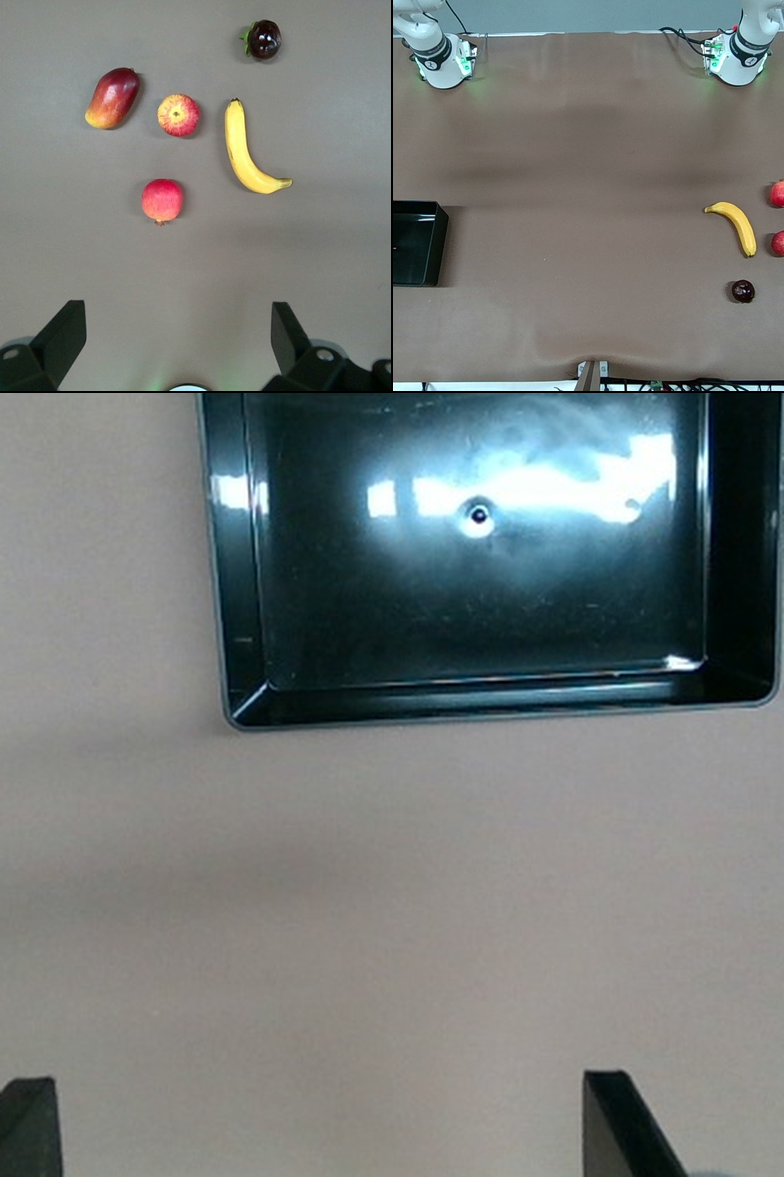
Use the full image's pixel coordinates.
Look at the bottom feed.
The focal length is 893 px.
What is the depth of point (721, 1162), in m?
0.679
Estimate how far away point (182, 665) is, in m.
0.619
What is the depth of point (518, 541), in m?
0.593
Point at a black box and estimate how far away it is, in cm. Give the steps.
Pixel: (748, 490)
Opposite edges: (210, 513), (779, 478)
Span in the image = sqrt((779 - 210)^2 + (513 - 478)^2) = 570 px
True span: about 34.1 cm
Distance from the camera = focal length * true span / span in the image = 893 * 34.1 / 570 = 53.4 cm
